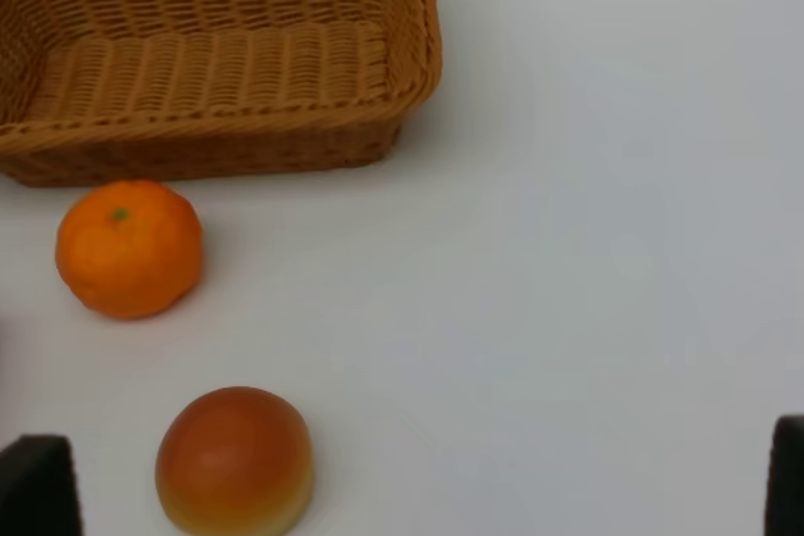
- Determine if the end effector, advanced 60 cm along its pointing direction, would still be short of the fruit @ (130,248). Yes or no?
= no
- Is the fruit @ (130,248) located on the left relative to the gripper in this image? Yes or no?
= yes
